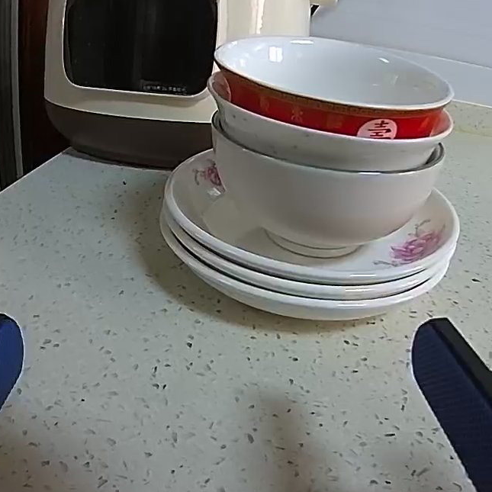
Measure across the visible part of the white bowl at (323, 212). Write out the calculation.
Real span ≈ 9.0 cm
Opposite edges: (220, 178), (418, 207)
Span in pixels = sqrt((418 - 220)^2 + (207 - 178)^2) = 200 px
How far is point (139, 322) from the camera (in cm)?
20.1
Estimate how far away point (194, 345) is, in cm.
19.1
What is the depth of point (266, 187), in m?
0.195
